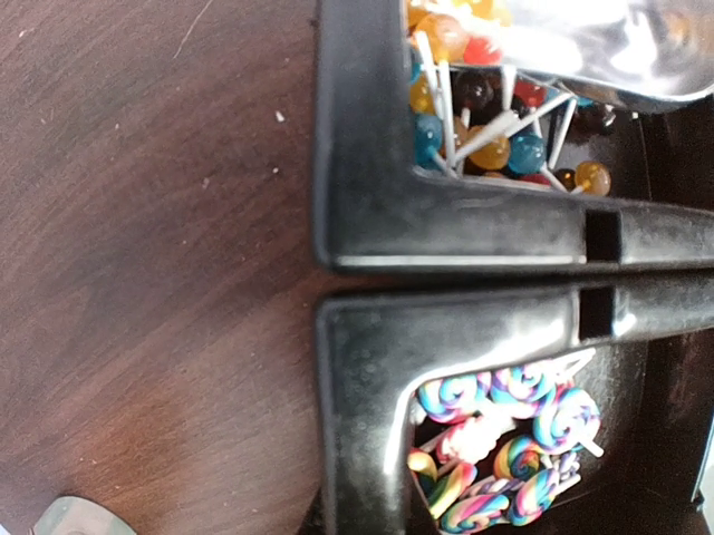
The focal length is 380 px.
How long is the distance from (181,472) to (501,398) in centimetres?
16.3

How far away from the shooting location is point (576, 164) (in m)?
0.123

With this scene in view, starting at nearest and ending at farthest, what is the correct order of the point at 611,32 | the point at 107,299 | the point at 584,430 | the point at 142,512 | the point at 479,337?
the point at 479,337 < the point at 611,32 < the point at 584,430 < the point at 107,299 < the point at 142,512

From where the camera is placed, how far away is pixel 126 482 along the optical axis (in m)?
0.161

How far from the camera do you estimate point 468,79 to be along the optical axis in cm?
10.3

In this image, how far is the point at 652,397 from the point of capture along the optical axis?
5.35 inches

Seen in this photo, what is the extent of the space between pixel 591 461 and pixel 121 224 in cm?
23.5

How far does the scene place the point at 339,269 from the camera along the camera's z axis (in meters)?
0.045

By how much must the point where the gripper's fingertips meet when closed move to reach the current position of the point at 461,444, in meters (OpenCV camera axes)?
(0.030, 0.001, 0.019)

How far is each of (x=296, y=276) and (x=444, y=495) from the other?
3.87 inches

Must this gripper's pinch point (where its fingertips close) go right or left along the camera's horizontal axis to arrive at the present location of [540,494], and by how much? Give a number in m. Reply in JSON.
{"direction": "right", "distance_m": 0.061}

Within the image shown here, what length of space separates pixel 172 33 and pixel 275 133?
66 millimetres

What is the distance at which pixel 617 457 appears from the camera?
0.142 metres

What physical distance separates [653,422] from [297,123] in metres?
0.210

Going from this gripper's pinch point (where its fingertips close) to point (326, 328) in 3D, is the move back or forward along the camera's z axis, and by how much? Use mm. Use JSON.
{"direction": "back", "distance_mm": 49}

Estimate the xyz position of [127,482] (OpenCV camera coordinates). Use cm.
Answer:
(-13.5, 11.5, 16.2)

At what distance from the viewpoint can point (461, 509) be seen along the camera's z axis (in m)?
0.110

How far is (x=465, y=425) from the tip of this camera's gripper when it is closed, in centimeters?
3.7

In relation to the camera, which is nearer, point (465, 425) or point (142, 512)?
point (465, 425)

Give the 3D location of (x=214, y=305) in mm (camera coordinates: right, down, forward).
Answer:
(-63, 11, 147)

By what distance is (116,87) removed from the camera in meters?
0.121

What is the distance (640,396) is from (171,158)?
234 millimetres

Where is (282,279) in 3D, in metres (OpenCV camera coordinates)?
(-0.034, 0.000, 0.149)

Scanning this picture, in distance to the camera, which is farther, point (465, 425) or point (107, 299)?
point (107, 299)

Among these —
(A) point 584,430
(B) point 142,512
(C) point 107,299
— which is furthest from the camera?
(B) point 142,512

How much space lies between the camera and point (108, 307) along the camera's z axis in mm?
141
